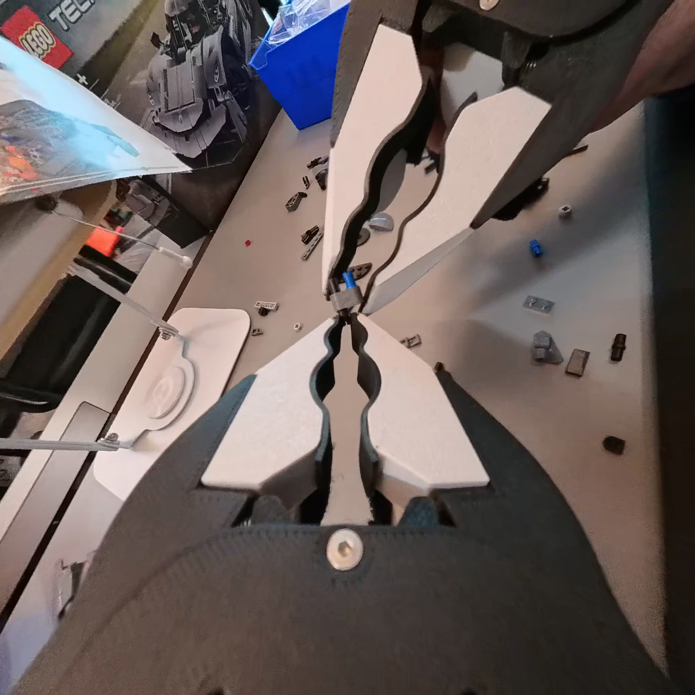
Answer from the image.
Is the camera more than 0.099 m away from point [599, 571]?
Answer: no
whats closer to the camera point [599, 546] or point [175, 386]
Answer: point [599, 546]
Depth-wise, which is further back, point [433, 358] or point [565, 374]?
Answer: point [433, 358]
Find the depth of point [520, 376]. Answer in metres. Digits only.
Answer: 0.188
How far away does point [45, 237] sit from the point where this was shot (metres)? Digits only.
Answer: 0.201
